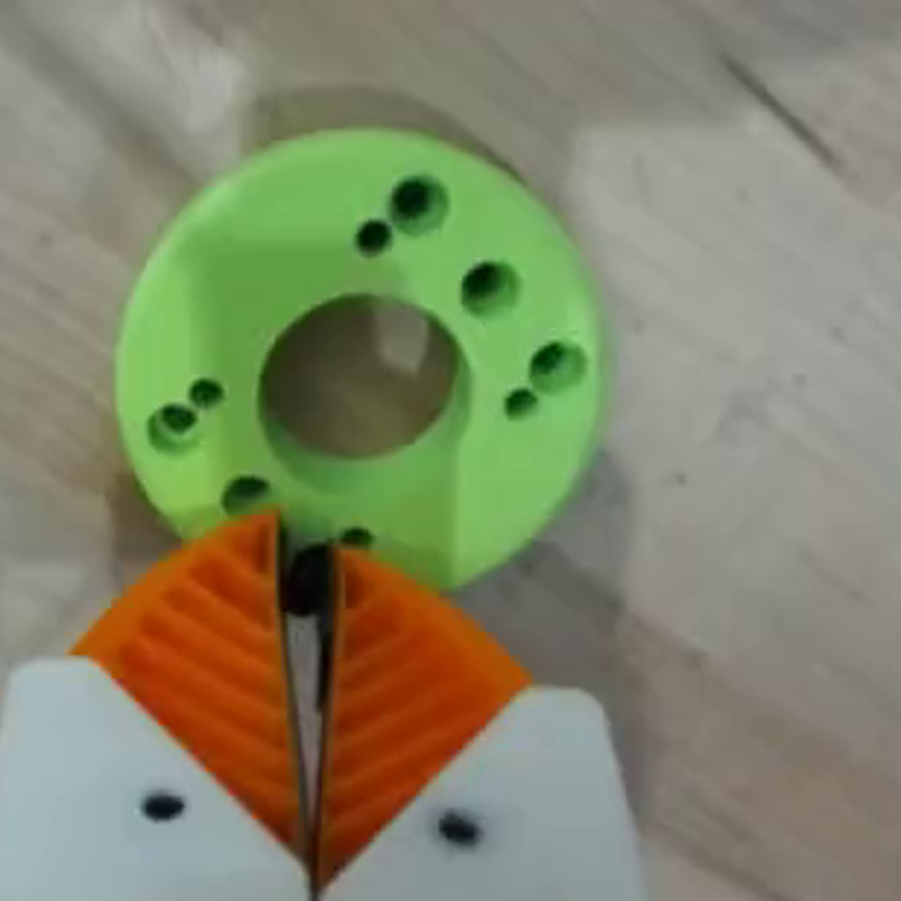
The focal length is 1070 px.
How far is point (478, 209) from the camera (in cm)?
18.2
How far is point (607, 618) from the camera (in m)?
0.236
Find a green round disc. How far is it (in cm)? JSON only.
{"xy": [276, 247], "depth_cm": 18.2}
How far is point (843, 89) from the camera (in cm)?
19.7
